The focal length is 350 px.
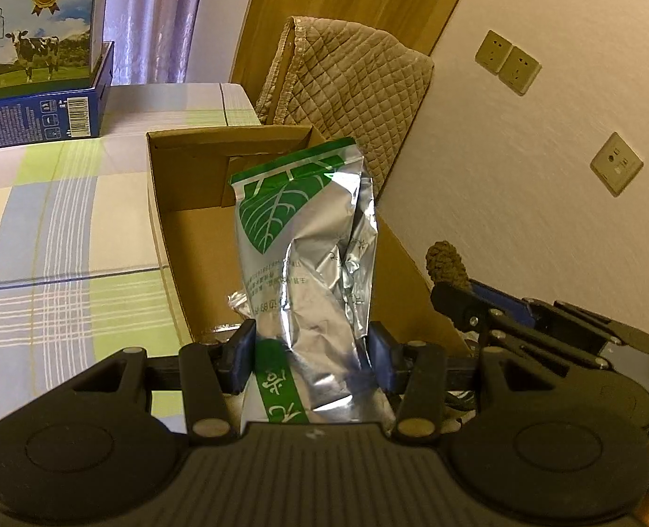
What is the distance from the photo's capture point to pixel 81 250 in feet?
1.143

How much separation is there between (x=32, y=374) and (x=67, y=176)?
292 millimetres

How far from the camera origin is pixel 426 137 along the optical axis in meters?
0.869

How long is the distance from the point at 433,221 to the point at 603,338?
78.1 cm

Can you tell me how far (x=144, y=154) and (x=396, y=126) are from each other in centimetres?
64.9

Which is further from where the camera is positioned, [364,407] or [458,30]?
[458,30]

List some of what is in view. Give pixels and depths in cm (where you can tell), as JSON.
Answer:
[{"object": "cardboard box", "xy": [169, 246]}, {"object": "silver-green foil pouch", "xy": [305, 246], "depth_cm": 14.8}]

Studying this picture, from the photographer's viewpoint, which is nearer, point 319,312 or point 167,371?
point 167,371

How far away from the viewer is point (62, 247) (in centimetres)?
33.8

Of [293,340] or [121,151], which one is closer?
[293,340]

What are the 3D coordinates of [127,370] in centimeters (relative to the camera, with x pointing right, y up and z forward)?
(-5.2, -2.9, 8.0)

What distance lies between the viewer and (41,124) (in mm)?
380

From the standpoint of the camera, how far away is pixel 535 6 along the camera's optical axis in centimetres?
49.0

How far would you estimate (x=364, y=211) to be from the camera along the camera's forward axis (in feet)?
0.535

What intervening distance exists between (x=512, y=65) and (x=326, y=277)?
744 millimetres

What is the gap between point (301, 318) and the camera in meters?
0.135

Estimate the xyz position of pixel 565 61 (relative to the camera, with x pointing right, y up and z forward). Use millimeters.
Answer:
(483, 388, 483)

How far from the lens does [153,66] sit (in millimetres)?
1199
